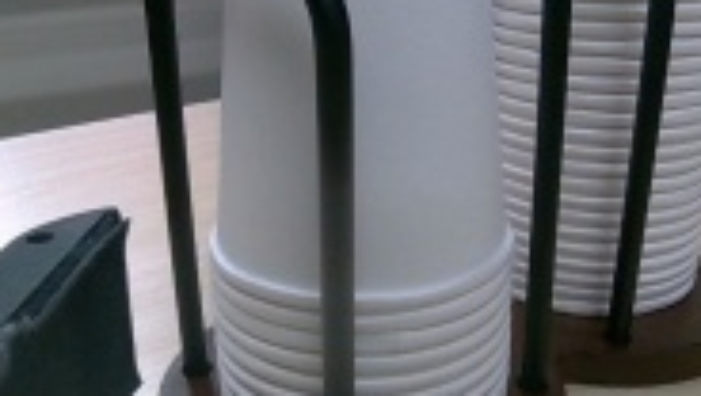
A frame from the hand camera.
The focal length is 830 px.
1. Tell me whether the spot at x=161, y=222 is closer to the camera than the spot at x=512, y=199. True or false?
False
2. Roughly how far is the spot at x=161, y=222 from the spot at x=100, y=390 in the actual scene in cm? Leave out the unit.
27.6
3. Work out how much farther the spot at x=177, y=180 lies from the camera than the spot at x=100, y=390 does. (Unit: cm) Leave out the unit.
11.0
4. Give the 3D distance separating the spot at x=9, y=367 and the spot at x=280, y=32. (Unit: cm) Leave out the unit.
10.6
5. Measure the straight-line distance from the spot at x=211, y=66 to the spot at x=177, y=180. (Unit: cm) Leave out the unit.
163.0
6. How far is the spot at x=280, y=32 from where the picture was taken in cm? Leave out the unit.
16.4
